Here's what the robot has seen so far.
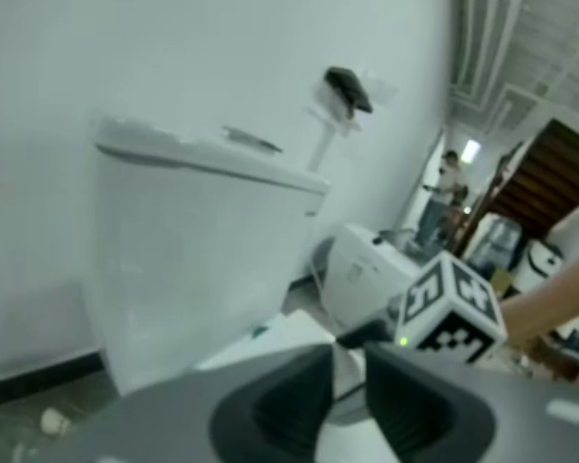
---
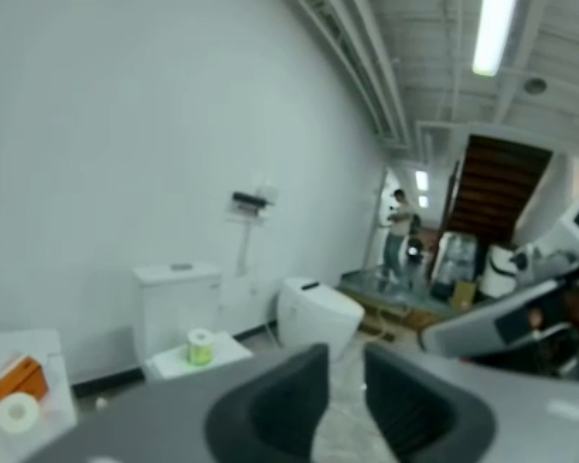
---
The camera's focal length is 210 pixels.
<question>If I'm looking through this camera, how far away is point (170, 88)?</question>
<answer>888 mm</answer>
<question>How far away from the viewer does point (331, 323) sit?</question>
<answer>1399 mm</answer>
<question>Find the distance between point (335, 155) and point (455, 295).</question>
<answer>2369 mm</answer>
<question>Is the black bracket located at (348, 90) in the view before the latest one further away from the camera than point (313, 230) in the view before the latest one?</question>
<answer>No</answer>
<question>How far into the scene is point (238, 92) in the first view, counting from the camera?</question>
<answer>509 mm</answer>
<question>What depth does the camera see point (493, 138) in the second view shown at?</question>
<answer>1854 mm</answer>
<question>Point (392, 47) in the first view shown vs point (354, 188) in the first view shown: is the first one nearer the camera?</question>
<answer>Yes</answer>
